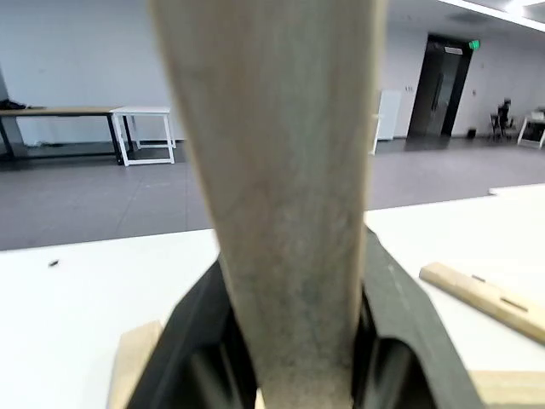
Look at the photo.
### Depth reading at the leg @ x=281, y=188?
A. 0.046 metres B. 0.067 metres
A.

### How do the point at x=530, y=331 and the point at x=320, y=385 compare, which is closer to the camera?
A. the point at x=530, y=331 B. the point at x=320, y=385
B.

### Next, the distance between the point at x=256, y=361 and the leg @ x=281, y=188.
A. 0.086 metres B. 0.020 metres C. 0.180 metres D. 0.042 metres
D.

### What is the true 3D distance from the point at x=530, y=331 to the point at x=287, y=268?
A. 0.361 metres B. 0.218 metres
A.

